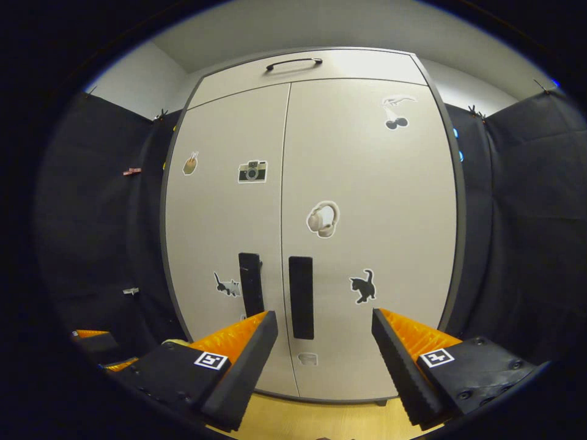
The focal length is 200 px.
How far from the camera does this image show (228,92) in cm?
33.8

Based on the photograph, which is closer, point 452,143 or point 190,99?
point 452,143

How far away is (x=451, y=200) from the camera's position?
0.21m

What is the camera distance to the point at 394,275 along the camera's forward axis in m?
0.24

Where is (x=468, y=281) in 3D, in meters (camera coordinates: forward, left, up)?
(0.489, -0.656, -0.270)

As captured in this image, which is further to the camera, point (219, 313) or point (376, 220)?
point (219, 313)

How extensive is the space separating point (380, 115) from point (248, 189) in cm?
25.2

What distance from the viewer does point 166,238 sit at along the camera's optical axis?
0.38 metres

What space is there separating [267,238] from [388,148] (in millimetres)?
240

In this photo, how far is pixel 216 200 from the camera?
0.33 meters

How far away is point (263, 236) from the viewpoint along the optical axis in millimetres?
303

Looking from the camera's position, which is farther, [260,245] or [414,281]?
[260,245]

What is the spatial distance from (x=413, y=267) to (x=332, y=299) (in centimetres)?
13.2

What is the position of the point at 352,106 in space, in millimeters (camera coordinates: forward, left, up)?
(258, -87, 211)

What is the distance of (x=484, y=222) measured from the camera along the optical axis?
49.2 centimetres

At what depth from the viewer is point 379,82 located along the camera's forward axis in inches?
9.53

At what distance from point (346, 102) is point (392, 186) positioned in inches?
6.94

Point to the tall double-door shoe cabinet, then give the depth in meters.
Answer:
(309, 202), 0.277 meters
